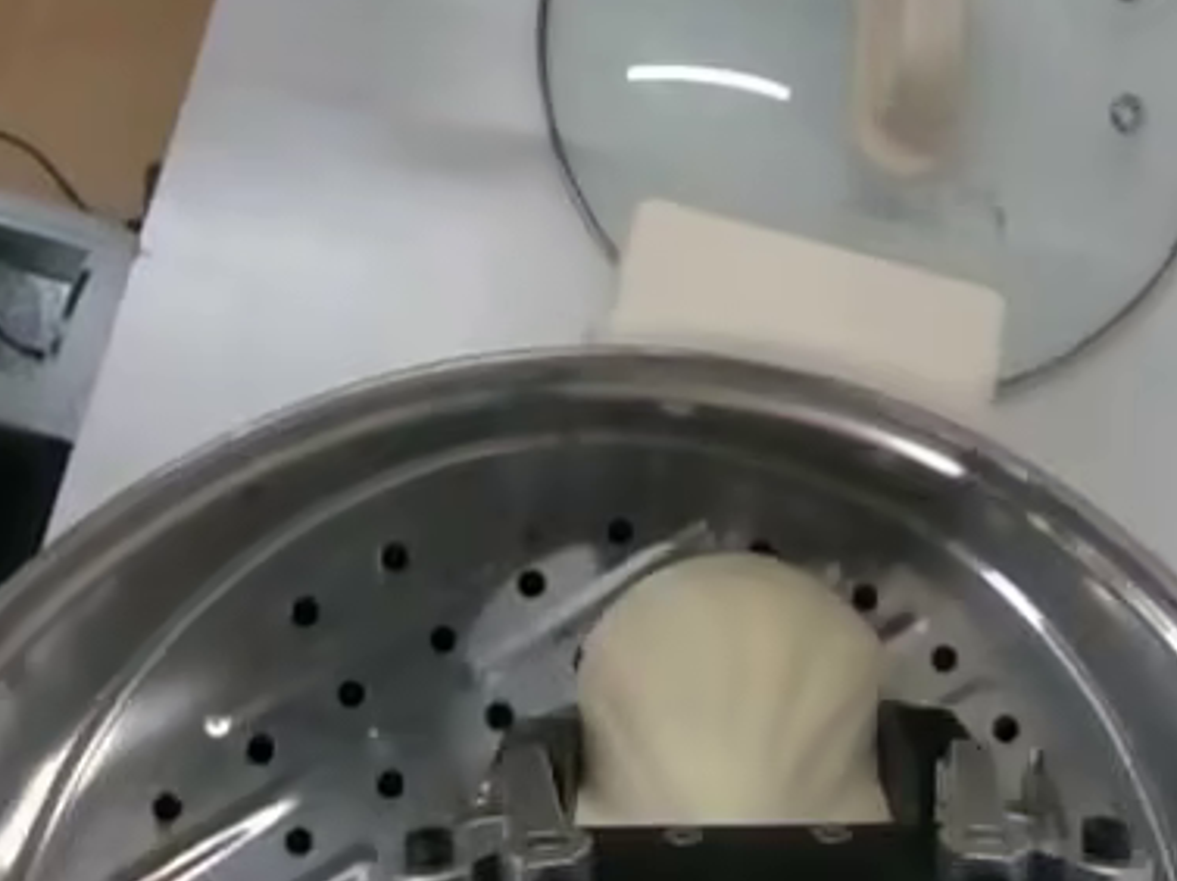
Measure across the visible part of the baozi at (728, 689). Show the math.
Real span ≈ 6.8 cm
Edge pixels: (579, 692), (882, 686)
Span in the image = √((882 − 579)² + (692 − 686)²) = 303 px
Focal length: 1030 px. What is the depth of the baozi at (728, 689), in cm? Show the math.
Depth = focal length × real span / span in the image = 1030 × 6.8 / 303 = 23.1 cm
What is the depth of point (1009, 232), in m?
0.41
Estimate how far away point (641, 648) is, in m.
0.23
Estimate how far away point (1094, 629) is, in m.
0.24
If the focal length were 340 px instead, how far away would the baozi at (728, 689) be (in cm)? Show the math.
Depth = focal length × real span / span in the image = 340 × 6.8 / 303 = 7.6 cm
